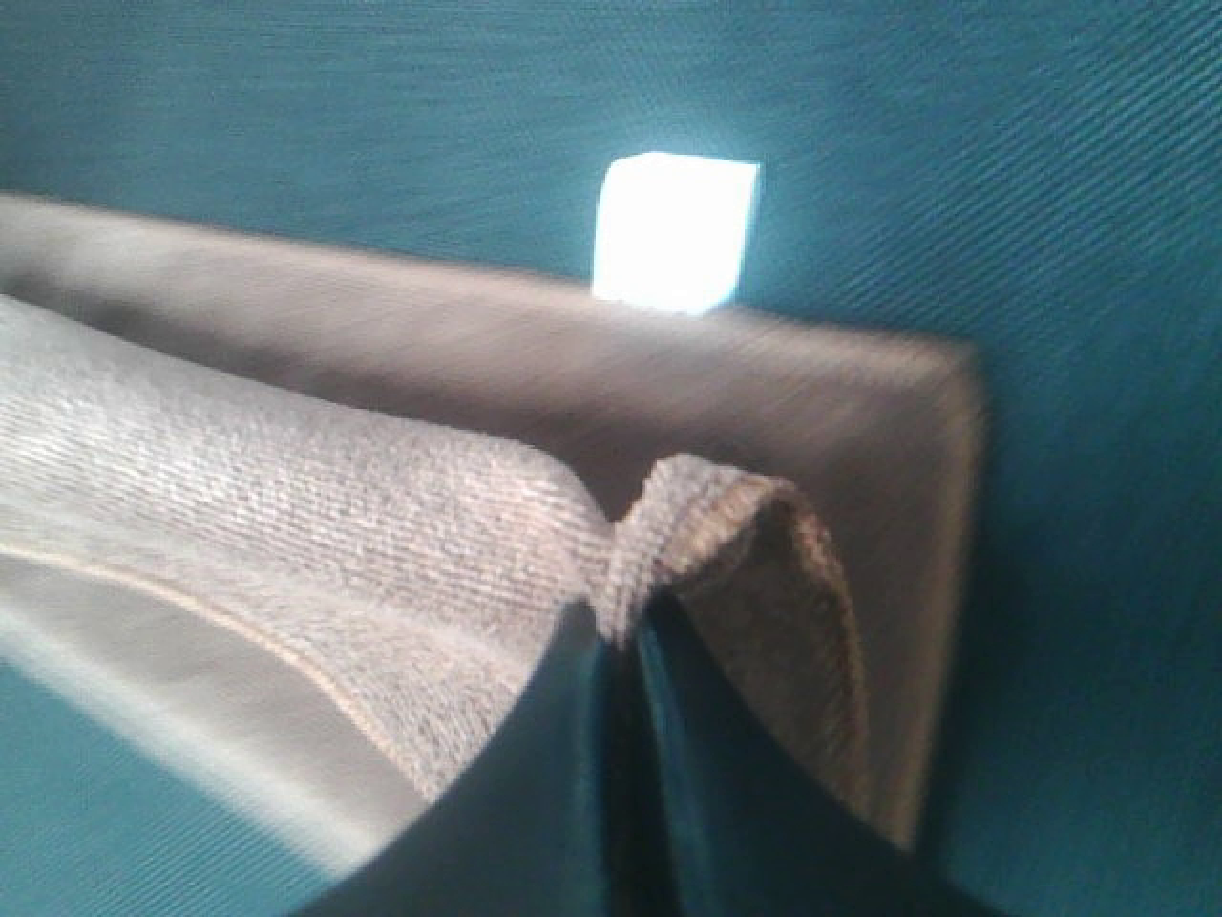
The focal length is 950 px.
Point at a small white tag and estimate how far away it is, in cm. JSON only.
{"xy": [673, 230], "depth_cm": 15.4}
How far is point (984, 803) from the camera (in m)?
0.135
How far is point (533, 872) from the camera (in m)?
0.063
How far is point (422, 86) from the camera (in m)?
0.178
